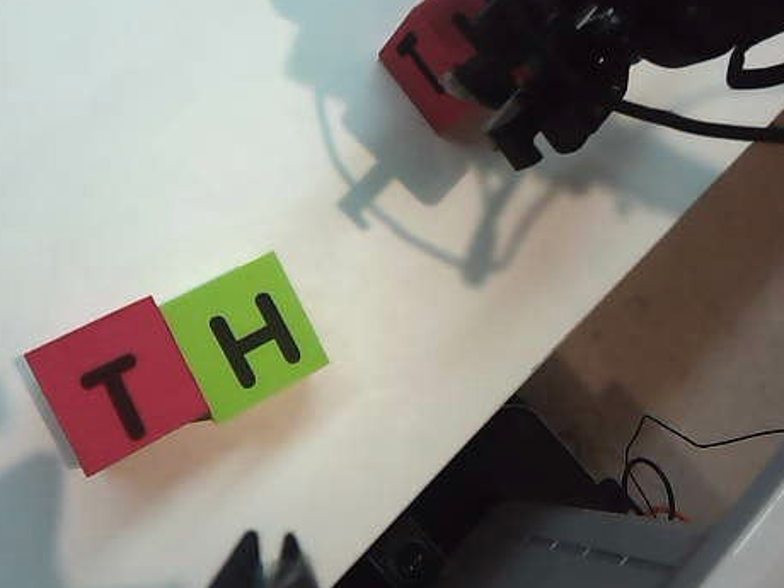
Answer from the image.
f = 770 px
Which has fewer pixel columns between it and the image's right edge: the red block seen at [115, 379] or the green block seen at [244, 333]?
the green block
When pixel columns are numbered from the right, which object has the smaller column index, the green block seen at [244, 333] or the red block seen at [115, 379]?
the green block
